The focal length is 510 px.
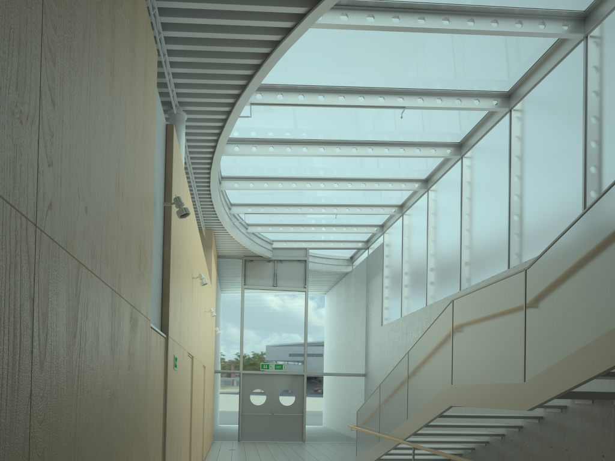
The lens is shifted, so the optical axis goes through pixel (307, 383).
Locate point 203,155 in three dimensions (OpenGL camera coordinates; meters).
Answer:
(-1.70, 3.72, -8.32)

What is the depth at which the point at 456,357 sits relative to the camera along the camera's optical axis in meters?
5.86

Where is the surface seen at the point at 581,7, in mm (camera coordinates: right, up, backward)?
(3192, 4386, -5954)

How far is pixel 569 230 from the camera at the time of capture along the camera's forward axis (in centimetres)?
391

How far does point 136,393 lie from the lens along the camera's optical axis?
3371mm

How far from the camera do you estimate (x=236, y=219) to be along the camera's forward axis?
13.1 metres

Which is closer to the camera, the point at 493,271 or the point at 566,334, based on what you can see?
the point at 566,334

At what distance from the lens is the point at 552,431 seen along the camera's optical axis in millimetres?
6560

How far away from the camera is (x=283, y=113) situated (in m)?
8.04

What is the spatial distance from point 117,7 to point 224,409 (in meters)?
13.3

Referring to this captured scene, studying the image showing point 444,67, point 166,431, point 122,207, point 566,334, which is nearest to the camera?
point 122,207

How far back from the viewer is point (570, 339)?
386 centimetres

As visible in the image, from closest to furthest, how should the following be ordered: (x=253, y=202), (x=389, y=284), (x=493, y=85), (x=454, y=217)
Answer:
(x=493, y=85), (x=454, y=217), (x=253, y=202), (x=389, y=284)

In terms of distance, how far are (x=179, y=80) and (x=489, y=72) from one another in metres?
4.30

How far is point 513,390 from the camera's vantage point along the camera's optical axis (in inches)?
182

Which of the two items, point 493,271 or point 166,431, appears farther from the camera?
point 493,271

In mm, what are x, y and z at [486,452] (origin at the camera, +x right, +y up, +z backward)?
(2903, -1120, -8262)

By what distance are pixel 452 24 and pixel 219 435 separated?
1203 cm

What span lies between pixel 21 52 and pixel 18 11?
11cm

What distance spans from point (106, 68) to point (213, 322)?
38.3ft

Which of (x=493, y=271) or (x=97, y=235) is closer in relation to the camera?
(x=97, y=235)

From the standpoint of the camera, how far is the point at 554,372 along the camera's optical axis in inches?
159

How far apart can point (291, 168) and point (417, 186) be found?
3.12 metres
